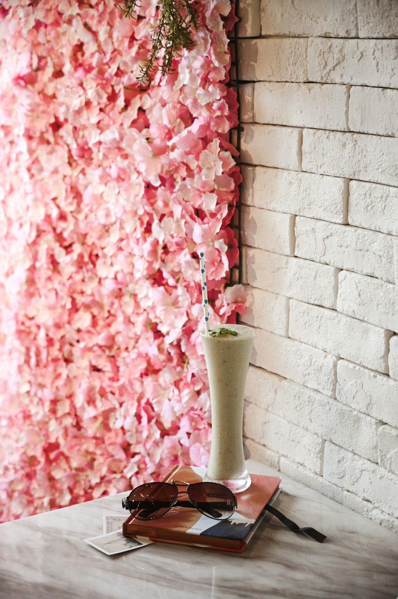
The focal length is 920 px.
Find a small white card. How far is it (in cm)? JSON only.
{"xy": [116, 543], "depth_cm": 108.2}
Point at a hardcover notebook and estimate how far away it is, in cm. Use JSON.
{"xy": [205, 525], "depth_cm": 108.5}
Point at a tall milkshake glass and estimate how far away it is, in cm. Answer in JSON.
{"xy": [227, 403], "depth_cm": 116.0}
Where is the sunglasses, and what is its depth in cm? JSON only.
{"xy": [169, 498], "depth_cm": 111.9}
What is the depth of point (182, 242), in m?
1.342
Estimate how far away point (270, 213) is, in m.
1.254
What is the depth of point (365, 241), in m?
1.102
